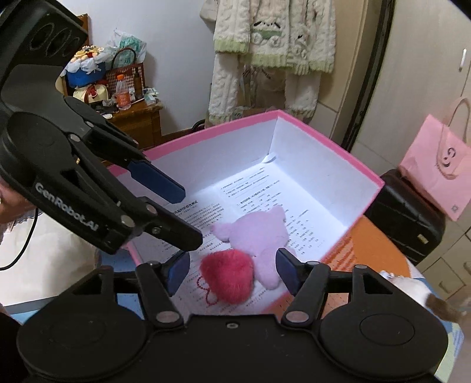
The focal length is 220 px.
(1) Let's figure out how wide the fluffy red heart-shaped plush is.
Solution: 5.8 centimetres
